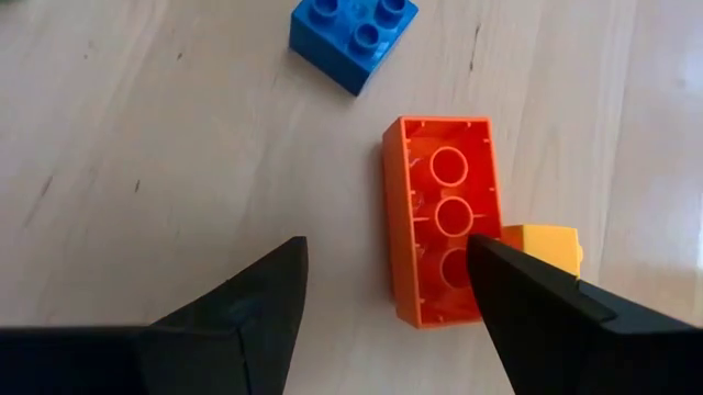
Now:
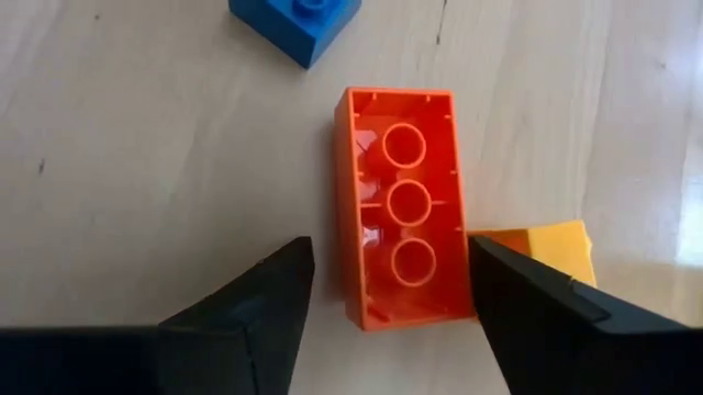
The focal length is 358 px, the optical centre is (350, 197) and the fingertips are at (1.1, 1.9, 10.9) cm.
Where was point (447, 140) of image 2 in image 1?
[486, 161]
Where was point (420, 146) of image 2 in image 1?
[462, 166]
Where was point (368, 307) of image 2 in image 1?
[421, 309]
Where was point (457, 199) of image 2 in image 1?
[496, 212]
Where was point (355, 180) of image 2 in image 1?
[408, 198]
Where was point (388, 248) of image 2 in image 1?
[437, 256]
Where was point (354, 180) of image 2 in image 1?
[407, 198]
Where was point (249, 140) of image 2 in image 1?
[308, 162]
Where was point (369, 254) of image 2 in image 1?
[420, 261]
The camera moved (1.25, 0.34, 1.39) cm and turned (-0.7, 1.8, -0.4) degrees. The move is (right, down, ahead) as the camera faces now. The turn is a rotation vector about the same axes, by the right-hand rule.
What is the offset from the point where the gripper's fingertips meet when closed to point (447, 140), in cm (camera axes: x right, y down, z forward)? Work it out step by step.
In image 1: (486, 161)
Lens distortion: small
Without the rotation = (486, 161) rotated by (0.7, -1.8, 0.4) degrees = (474, 158)
Shift in x = 474 − 447 = 27 px
Pixels from centre = 474 − 350 = 124 px
Depth = (focal length × move right − pixels from centre × move ahead) ÷ shift = (358 × 1.25 − 124 × 1.39) ÷ 27 = (447.5 − 172.36) ÷ 27 = 275.14 ÷ 27 = 10.2 cm
Right of the camera = (x − centre x) × depth ÷ focal length = (447 − 350) × 10.2 ÷ 358 = 2.8 cm
Down from the camera = (y − centre y) × depth ÷ focal length = (140 − 197) × 10.2 ÷ 358 = -1.6 cm
Offset = (right, down, depth) − fingertips = (2.8, -1.6, 10.2) − (1.1, 1.9, 10.9) = (1.7, -3.5, -0.7) cm
Between the fingers? no
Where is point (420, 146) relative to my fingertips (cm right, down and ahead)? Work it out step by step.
In image 1: (462, 166)
Lens distortion: small
Without the rotation = (462, 166) rotated by (0.7, -1.8, 0.4) degrees = (450, 163)
Shift in x = 450 − 420 = 30 px
Pixels from centre = 450 − 350 = 100 px
Depth = (focal length × move right − pixels from centre × move ahead) ÷ shift = (358 × 1.25 − 100 × 1.39) ÷ 30 = (447.5 − 139) ÷ 30 = 308.5 ÷ 30 = 10.3 cm
Right of the camera = (x − centre x) × depth ÷ focal length = (420 − 350) × 10.3 ÷ 358 = 2.0 cm
Down from the camera = (y − centre y) × depth ÷ focal length = (146 − 197) × 10.3 ÷ 358 = -1.5 cm
Offset = (right, down, depth) − fingertips = (2.0, -1.5, 10.3) − (1.1, 1.9, 10.9) = (0.9, -3.4, -0.6) cm
Between the fingers? no
